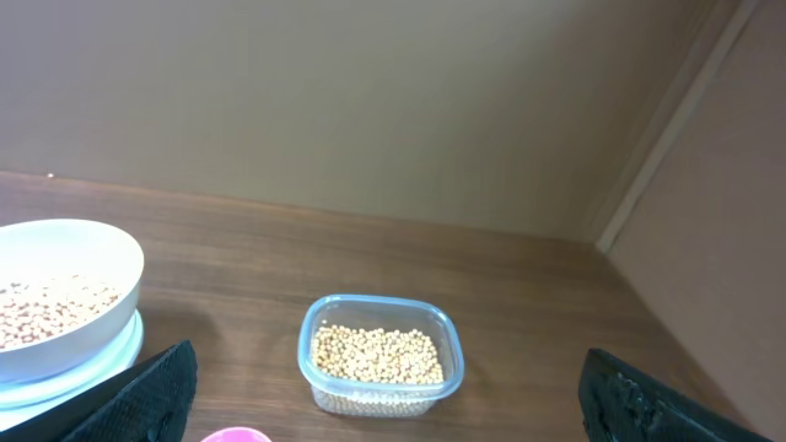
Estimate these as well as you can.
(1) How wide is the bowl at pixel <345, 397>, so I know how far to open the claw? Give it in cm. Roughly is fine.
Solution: Best guess: 16 centimeters.
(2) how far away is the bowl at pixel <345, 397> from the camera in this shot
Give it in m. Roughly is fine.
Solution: 0.35 meters from the camera.
